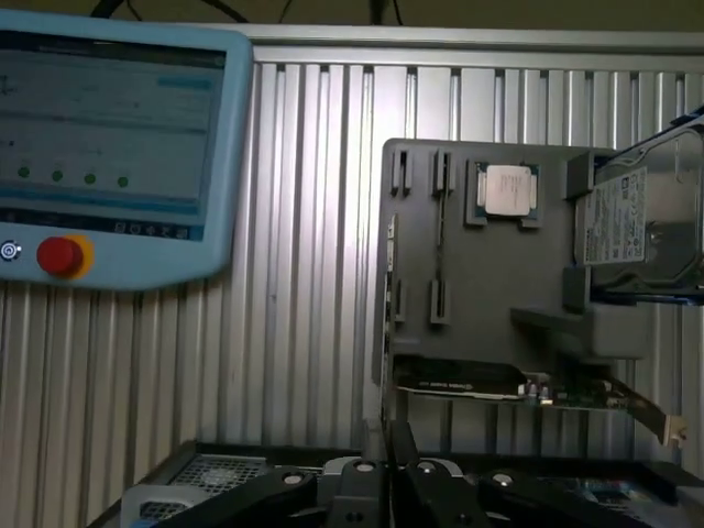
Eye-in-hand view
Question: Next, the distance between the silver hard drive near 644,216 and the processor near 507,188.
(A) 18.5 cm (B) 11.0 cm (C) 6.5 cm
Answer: (B)

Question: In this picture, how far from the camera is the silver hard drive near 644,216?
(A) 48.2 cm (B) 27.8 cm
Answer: (B)

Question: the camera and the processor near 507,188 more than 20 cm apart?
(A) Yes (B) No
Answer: (A)

